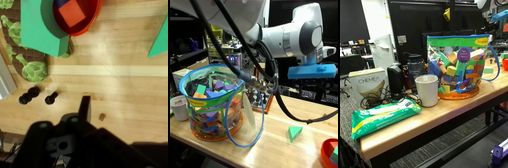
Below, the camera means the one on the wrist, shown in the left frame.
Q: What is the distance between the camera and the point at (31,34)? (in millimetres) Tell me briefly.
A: Measured from the camera, the point at (31,34) is 313 mm away.
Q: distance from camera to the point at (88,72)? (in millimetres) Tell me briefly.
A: The distance from the camera to the point at (88,72) is 447 mm.
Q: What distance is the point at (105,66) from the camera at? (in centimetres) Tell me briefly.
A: From the viewpoint of this photo, the point at (105,66) is 41.8 cm away.
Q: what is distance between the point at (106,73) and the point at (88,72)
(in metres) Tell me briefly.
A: The point at (106,73) and the point at (88,72) sit about 0.049 m from each other.
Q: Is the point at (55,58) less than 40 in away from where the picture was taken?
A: Yes.
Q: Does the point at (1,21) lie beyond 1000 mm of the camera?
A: No.
